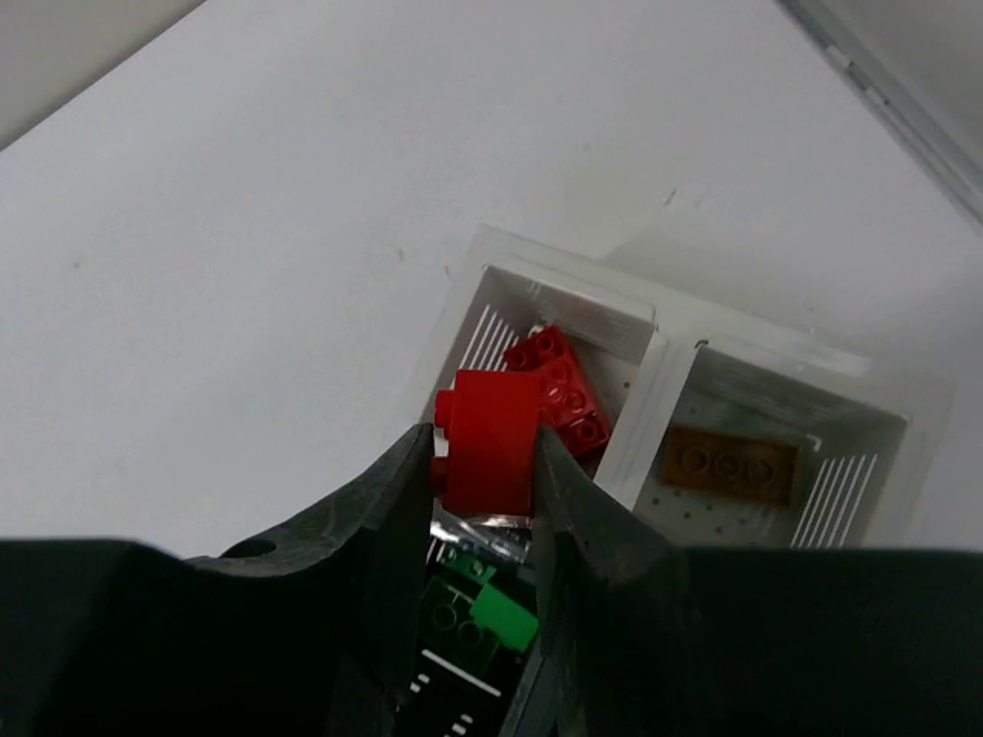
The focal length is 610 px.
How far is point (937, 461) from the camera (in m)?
0.31
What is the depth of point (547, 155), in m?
0.40
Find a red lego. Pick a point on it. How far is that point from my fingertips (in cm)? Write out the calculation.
Where the fingertips would meet: pixel (481, 441), depth ≈ 14.9 cm
Red lego: pixel (486, 415), depth ≈ 13.9 cm
Forward = object depth - fingertip depth = 13.9 - 14.9 = -1.0 cm
Right of the fingertips ≈ 0.2 cm
Down from the fingertips ≈ -0.7 cm
Distance = √(forward² + right² + down²) = √((-1.0)² + 0.2² + (-0.7)²) = 1.2 cm
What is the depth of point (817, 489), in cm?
27.9
